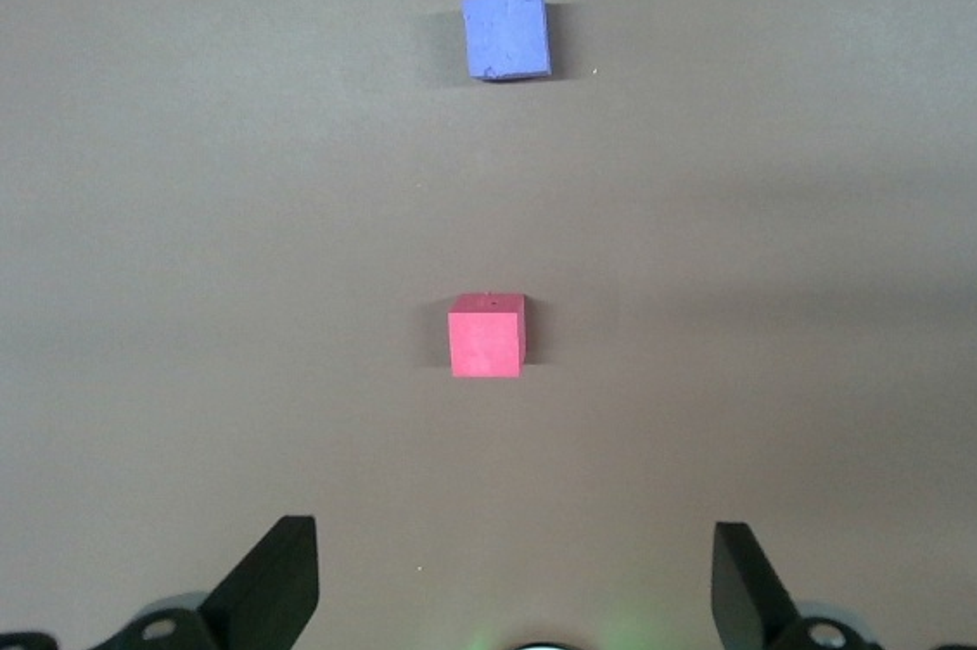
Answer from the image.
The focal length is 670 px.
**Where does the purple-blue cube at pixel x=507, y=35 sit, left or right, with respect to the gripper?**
left

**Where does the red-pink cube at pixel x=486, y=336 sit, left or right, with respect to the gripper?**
left

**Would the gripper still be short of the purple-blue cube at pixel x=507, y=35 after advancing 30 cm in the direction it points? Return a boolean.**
true

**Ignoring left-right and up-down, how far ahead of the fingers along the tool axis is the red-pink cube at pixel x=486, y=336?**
42 cm

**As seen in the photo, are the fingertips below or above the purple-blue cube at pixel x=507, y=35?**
below

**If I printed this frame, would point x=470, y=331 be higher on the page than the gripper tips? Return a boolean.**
true

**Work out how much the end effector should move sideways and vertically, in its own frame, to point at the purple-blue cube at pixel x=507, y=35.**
3 cm to the left, 24 cm up

